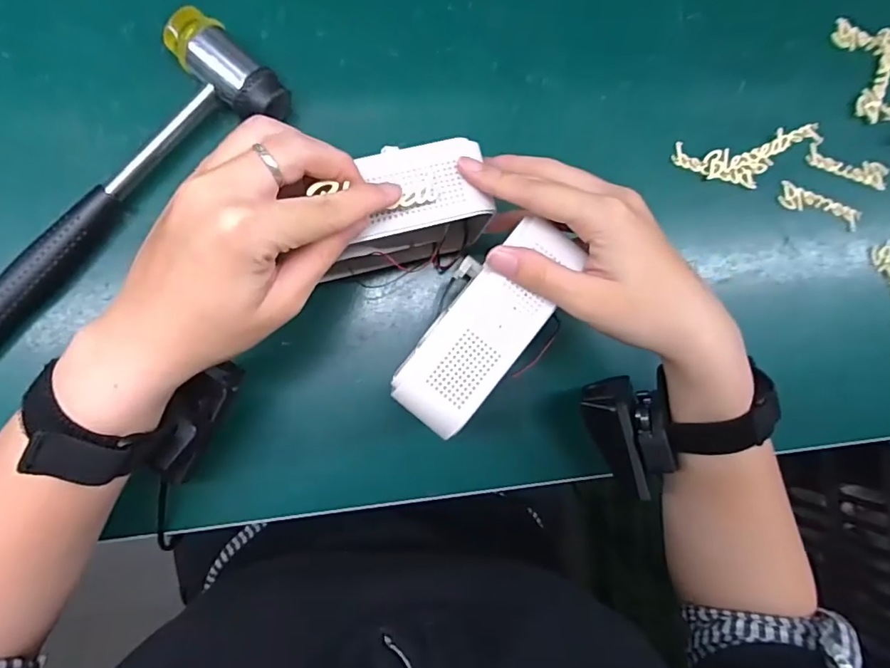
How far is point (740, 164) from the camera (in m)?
0.383
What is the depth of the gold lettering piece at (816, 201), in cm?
39.1
